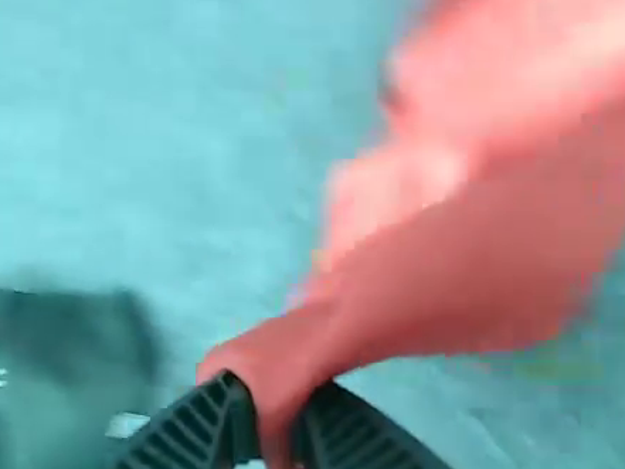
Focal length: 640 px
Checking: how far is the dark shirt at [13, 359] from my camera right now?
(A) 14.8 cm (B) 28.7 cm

(B)

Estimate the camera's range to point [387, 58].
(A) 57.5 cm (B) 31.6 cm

(B)

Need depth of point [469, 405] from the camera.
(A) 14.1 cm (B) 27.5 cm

(B)

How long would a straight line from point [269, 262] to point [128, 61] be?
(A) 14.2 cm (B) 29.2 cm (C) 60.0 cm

(A)

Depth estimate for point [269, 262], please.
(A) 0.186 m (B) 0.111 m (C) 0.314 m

(C)

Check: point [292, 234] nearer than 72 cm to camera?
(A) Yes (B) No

(A)

